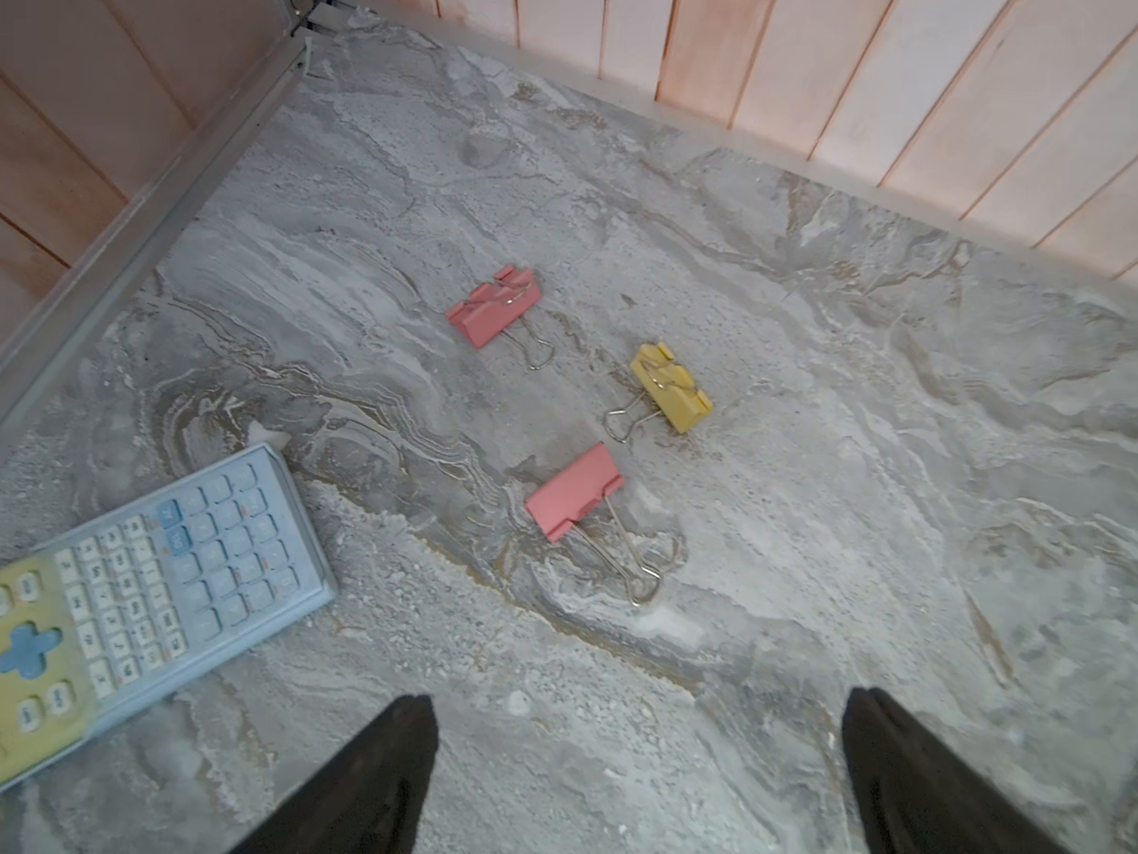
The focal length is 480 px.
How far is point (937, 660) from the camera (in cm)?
26.0
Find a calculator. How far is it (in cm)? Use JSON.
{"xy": [161, 588], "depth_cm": 20.1}
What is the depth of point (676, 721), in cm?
23.1
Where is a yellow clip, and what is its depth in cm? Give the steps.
Pixel: (663, 375)
Opposite edges: (641, 346), (698, 421)
Size in the image = sqrt((698 - 641)^2 + (421 - 346)^2) = 94 px
Physical size: about 5.1 cm
Depth = focal length * physical size / size in the image = 480 * 5.1 / 94 = 26.0 cm
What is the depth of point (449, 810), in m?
0.206
